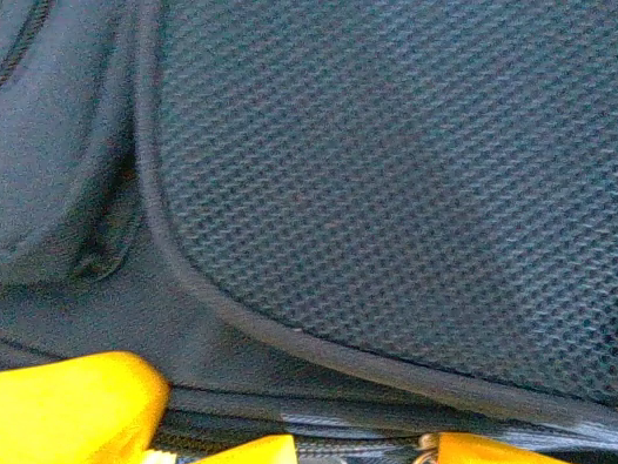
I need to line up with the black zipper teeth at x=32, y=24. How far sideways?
Something like 0.073 metres left.
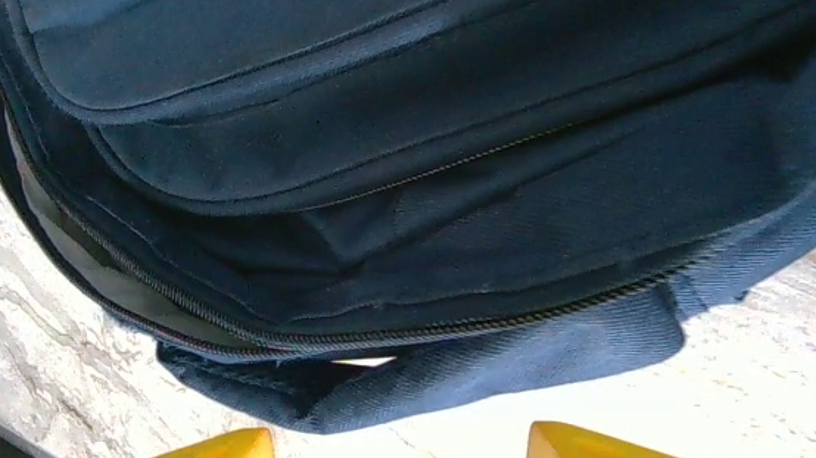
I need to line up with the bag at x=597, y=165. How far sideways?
Something like 0.047 metres right.
